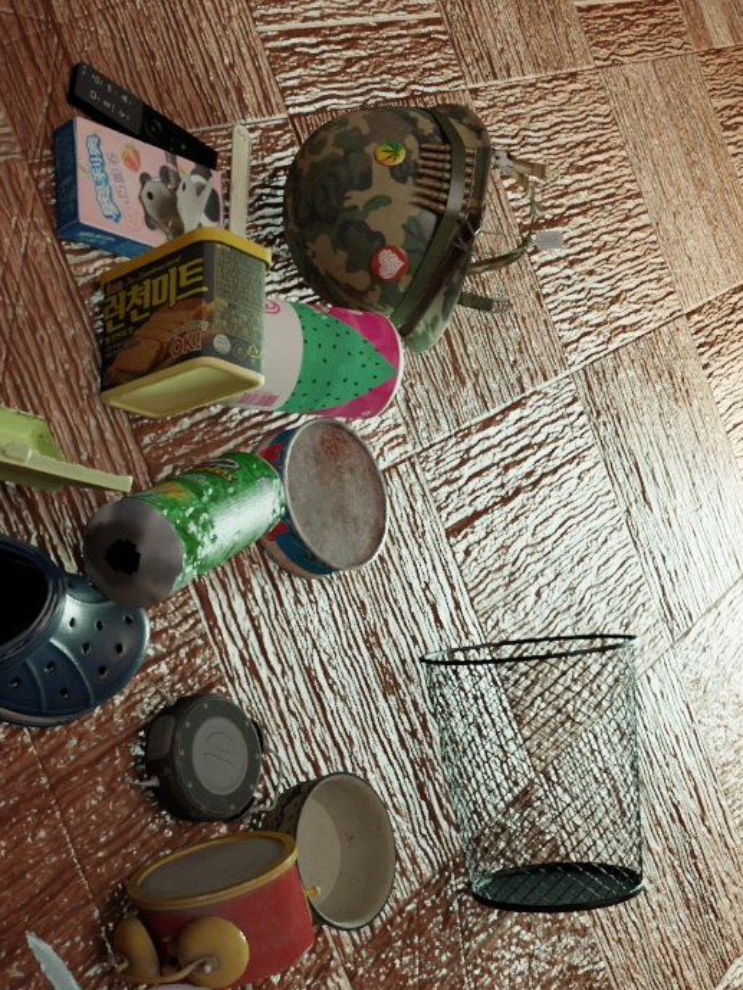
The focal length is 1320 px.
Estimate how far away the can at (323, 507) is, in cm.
109.6
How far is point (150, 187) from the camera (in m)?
1.016
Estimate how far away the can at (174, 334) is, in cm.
96.5
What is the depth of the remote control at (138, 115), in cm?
106.8
